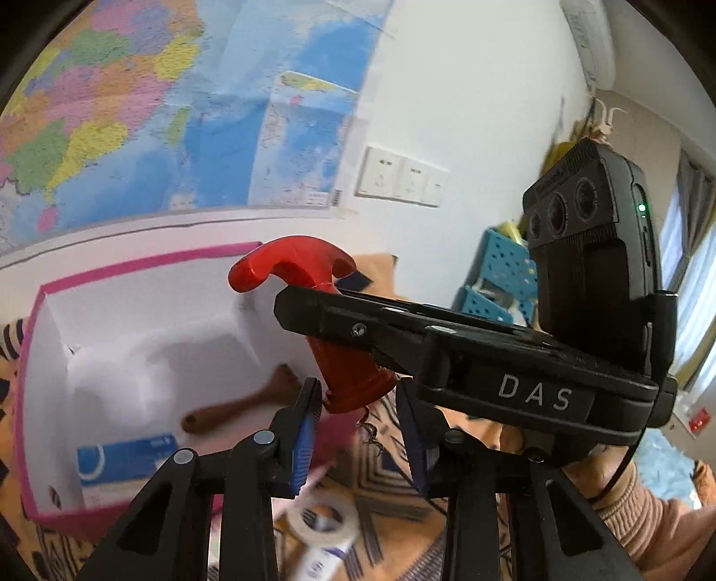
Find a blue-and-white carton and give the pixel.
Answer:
[126,460]

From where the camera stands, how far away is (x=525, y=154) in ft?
2.29

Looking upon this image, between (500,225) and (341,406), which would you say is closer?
(341,406)

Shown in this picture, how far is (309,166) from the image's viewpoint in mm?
339

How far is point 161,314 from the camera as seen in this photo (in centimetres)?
27.5

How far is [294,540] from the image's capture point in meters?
0.17

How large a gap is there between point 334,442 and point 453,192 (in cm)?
58.6

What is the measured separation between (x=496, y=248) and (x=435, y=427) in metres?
0.86

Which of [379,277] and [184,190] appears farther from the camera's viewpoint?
[379,277]

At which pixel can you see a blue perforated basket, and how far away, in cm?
[500,276], 81.0 cm

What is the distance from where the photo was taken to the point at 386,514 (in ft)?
0.67

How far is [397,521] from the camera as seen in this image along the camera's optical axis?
0.20 m

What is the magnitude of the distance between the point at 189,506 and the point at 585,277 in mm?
149

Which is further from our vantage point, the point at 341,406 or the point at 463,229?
the point at 463,229

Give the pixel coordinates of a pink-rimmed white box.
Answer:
(44,322)

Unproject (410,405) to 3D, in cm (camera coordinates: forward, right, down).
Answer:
(9.4, 1.8, 3.3)

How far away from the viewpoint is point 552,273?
0.11 m

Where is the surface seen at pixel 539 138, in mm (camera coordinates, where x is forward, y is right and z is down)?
(706, 673, -659)

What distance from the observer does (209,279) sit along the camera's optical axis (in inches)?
11.81

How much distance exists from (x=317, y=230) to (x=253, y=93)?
0.770 feet
